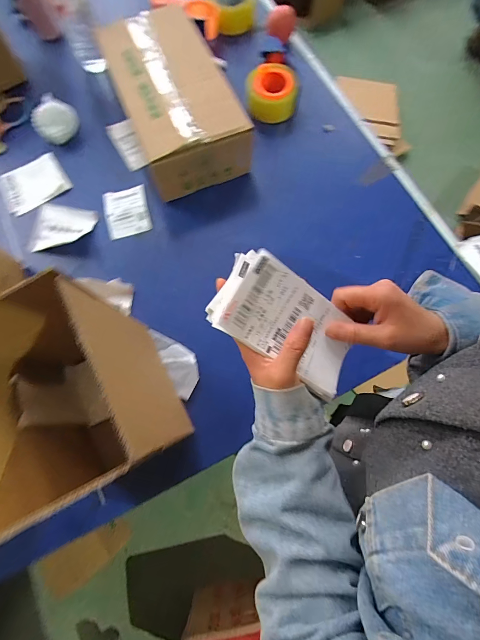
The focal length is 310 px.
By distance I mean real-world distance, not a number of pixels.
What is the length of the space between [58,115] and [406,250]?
0.747 meters

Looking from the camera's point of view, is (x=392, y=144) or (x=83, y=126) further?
(x=392, y=144)

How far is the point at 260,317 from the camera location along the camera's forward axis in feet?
0.899

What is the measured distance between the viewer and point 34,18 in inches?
29.96

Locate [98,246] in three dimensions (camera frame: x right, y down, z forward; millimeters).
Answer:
(-272, -141, 599)

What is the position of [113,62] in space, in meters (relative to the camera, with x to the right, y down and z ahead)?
(-0.241, -0.493, 0.596)

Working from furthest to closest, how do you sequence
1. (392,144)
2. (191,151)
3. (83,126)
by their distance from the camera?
(392,144) → (83,126) → (191,151)

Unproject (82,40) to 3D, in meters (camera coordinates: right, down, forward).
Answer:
(-0.347, -0.615, 0.685)

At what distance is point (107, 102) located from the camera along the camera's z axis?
688 mm

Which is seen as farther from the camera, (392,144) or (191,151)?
(392,144)

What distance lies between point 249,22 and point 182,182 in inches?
19.33

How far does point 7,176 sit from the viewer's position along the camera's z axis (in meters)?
0.652

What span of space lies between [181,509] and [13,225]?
0.994 meters

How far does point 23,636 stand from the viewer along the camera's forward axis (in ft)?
3.776

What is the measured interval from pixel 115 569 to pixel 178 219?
124.2cm

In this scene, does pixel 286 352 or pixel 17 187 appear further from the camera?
pixel 17 187

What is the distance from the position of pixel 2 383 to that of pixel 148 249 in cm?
32.4

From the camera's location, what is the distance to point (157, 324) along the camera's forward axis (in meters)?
0.556

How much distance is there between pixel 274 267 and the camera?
0.906 feet

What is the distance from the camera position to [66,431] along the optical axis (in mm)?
428

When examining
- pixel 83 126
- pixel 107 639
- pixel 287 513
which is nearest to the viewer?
pixel 287 513

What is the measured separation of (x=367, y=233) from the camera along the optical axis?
0.598 meters

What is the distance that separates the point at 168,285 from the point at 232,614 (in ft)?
3.194
